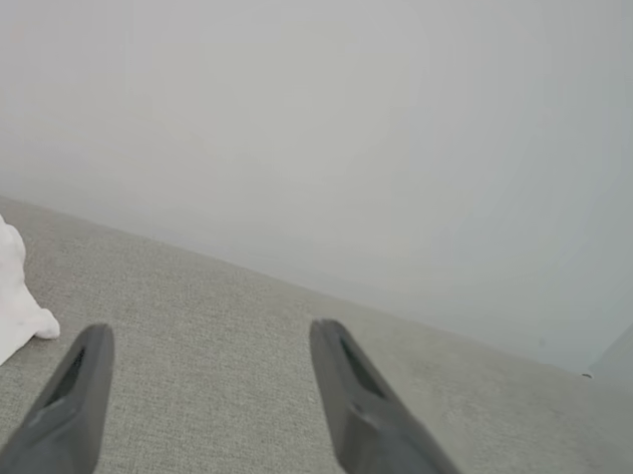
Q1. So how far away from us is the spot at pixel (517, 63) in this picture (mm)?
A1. Approximately 573 millimeters.

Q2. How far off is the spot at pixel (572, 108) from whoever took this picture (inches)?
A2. I'd say 24.2 inches.

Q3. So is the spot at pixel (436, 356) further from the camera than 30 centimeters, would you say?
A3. yes

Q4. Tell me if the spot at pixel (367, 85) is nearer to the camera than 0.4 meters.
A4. no

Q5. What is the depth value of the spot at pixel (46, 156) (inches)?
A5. It's roughly 20.5 inches from the lens.

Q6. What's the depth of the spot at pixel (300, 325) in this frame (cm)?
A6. The depth is 39.7 centimeters.

